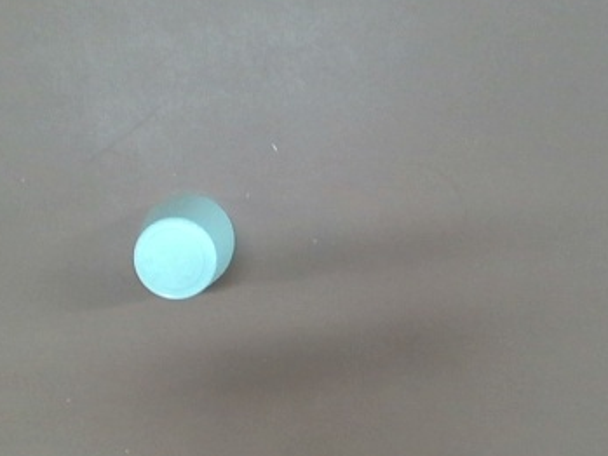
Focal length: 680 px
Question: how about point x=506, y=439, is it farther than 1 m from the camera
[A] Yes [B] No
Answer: B

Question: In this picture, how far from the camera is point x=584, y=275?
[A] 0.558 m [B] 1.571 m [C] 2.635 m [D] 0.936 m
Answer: A

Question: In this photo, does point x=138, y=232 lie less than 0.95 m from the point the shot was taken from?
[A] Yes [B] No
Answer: A

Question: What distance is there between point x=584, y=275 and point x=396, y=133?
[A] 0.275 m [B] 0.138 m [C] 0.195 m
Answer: C

